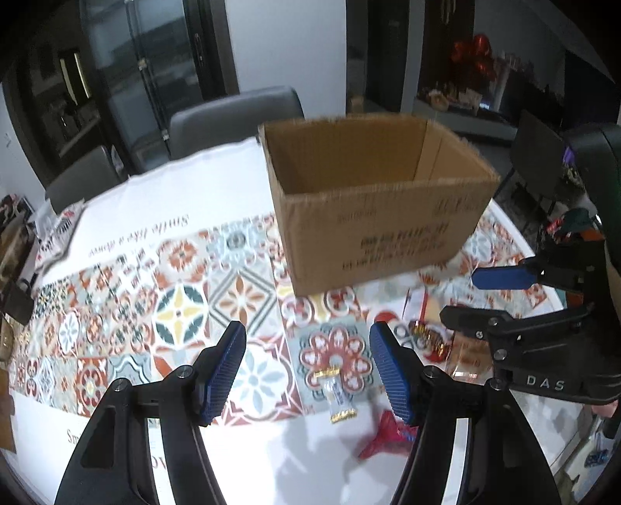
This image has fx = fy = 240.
**Check which of the spot at pixel (143, 244) and the open cardboard box at (373, 218) is farther from the camera.**
spot at pixel (143, 244)

**Of the red wrapper at (388, 433) and the spot at pixel (430, 258), which sits deeper in the scene?**
spot at pixel (430, 258)

**In this picture, how far from the camera is the spot at pixel (479, 149)? [m]**
1.90

**What's the difference between how far the spot at pixel (255, 359) is and how far the spot at pixel (287, 245) is from the camera? [m]**
0.05

**Between the spot at pixel (183, 220) and the spot at pixel (274, 409), which is further from where the shot was taken?**
spot at pixel (183, 220)

**In three-dimensional space, how far apart are the red wrapper at (388, 433) and the spot at pixel (255, 359)? [m]**
0.16

**I need the actual distance from the open cardboard box at (373, 218) to the spot at pixel (143, 244), not the on-screen one. [m]**
0.38

